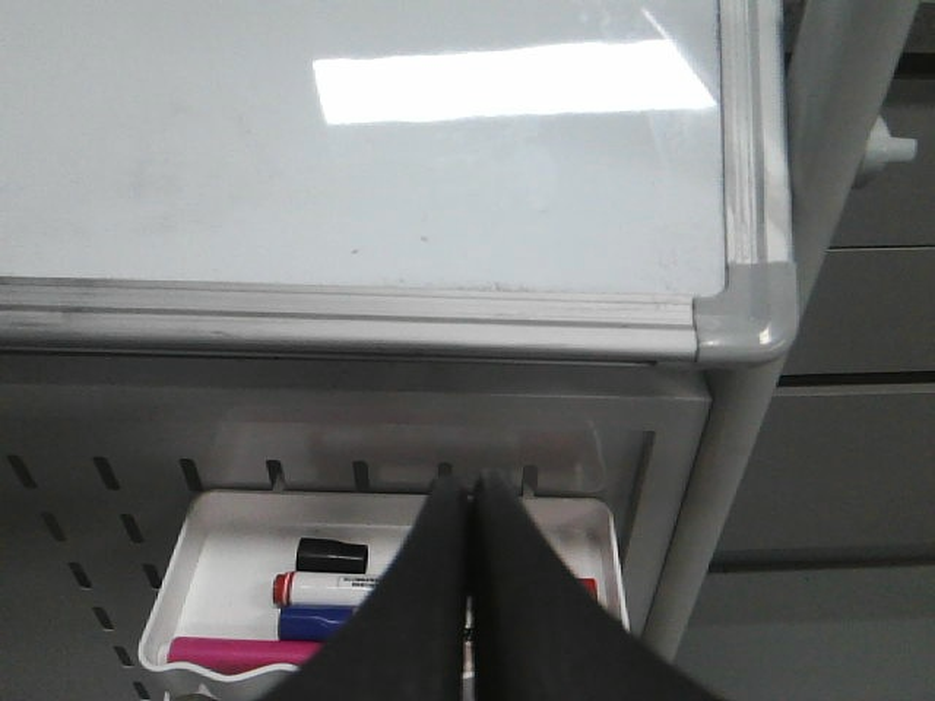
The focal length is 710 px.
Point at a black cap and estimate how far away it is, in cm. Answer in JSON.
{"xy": [316, 554], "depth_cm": 33.6}
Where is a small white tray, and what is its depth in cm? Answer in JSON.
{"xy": [238, 539], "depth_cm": 34.4}
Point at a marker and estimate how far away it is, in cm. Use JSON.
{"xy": [294, 587], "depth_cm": 32.3}
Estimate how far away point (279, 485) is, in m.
0.35
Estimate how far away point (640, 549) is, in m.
0.36
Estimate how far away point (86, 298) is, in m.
0.22
